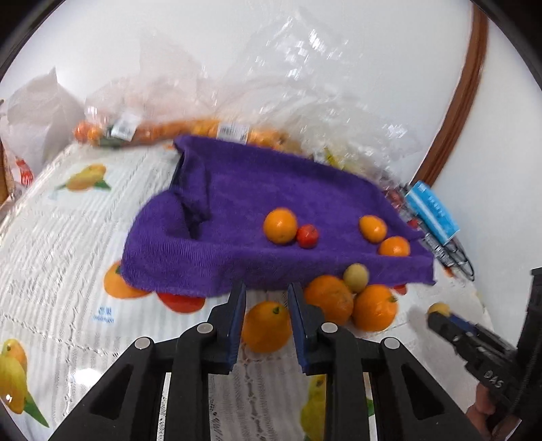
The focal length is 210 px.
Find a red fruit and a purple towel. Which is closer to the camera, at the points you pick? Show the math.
Red fruit: pixel (307, 234), depth ≈ 19.7 cm
Purple towel: pixel (179, 256), depth ≈ 12.2 cm
Depths: 12.2 < 19.7
Closer to the camera: purple towel
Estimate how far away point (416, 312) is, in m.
0.197
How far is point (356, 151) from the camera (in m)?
0.334
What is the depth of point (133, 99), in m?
0.204
